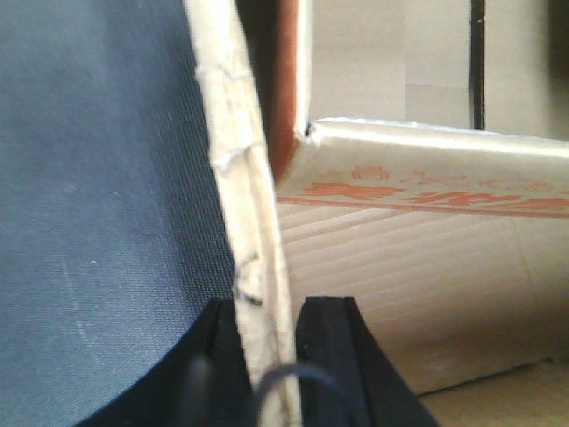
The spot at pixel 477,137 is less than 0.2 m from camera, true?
Yes.
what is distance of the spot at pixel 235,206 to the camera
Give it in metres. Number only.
0.09
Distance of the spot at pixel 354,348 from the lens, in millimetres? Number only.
88
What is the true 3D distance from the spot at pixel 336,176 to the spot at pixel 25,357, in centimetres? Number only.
21
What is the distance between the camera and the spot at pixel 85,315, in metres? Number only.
0.27
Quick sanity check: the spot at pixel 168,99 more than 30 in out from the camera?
No.
